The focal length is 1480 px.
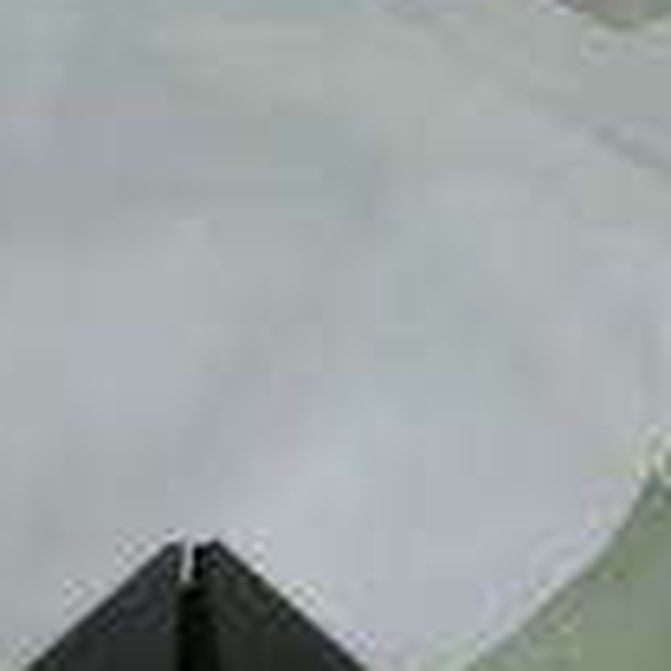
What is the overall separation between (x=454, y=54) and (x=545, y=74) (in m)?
0.017

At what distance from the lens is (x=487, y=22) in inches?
10.41

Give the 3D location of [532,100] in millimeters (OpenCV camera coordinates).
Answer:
(35, -42, 269)

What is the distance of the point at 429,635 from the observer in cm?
28.7

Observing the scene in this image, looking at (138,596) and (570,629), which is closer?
(138,596)

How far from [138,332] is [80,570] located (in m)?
0.050

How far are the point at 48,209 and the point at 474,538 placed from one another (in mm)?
99

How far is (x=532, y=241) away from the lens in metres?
0.272

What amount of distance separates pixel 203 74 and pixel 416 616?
0.109 meters

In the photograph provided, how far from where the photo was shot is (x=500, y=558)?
11.18 inches

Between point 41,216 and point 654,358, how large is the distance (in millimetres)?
116

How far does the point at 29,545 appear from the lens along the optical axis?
269 mm

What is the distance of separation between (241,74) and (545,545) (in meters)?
0.105

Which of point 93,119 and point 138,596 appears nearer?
point 138,596

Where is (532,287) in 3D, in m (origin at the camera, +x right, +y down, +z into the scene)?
(0.035, -0.009, 0.272)

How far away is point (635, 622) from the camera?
0.307m

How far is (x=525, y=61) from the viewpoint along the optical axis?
10.51 inches

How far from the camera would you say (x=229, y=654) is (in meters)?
0.157

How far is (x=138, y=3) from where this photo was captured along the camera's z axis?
0.253 m

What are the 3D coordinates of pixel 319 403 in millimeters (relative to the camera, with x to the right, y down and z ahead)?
(-3, 12, 258)

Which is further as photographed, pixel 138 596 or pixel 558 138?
pixel 558 138
